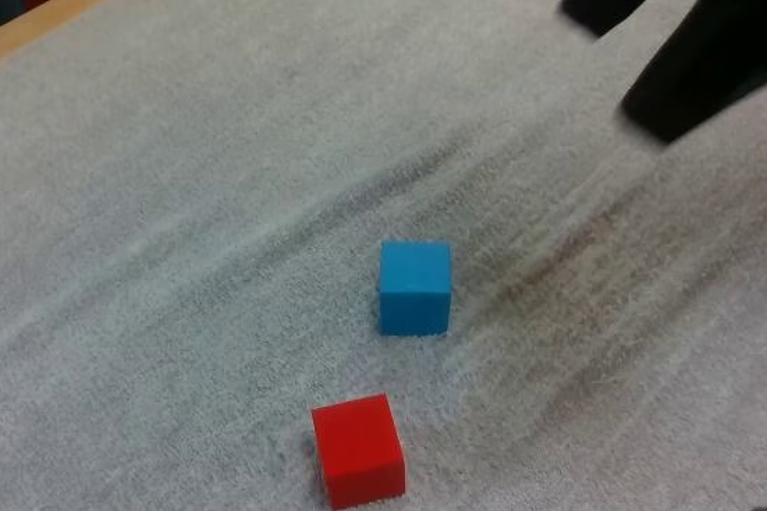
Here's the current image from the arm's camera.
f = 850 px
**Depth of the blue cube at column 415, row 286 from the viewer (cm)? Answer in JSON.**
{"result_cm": 44.7}

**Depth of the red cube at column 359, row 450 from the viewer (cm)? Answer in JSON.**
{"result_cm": 39.1}

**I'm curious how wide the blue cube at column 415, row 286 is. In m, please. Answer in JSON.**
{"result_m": 0.038}

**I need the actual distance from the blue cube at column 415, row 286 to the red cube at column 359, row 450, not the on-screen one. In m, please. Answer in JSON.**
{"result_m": 0.100}

